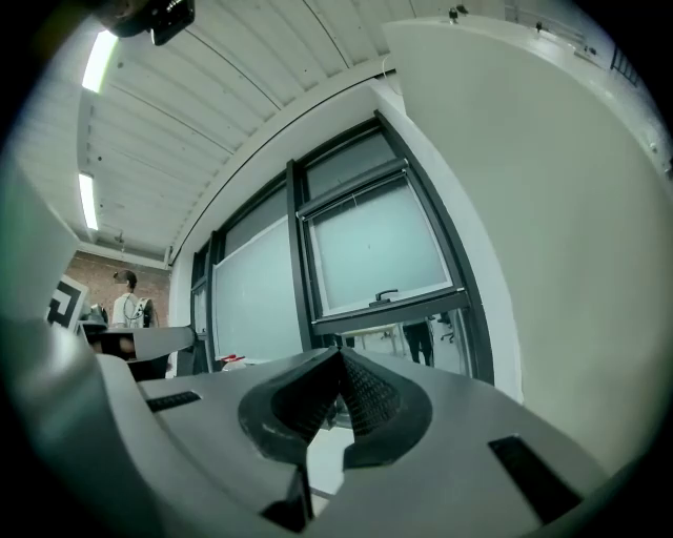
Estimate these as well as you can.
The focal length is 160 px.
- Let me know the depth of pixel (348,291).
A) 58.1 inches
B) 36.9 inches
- B) 36.9 inches
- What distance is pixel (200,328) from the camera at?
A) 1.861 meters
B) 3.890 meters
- A) 1.861 meters
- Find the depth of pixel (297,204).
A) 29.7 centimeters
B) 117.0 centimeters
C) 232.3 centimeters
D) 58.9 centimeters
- B) 117.0 centimeters
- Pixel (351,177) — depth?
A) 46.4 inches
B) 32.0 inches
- A) 46.4 inches
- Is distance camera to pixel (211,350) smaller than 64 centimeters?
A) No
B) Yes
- A) No
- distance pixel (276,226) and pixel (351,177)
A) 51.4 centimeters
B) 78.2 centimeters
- B) 78.2 centimeters
